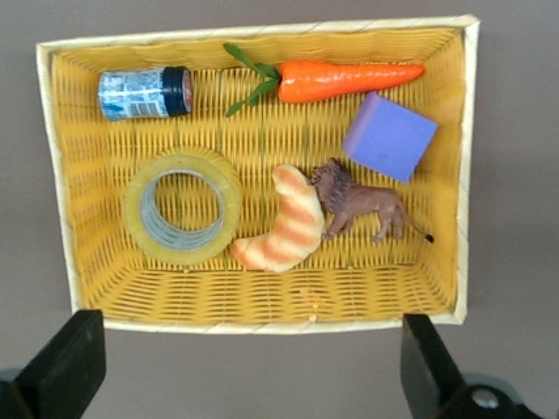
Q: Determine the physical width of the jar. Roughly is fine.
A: 4 centimetres
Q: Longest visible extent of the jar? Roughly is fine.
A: 8 centimetres
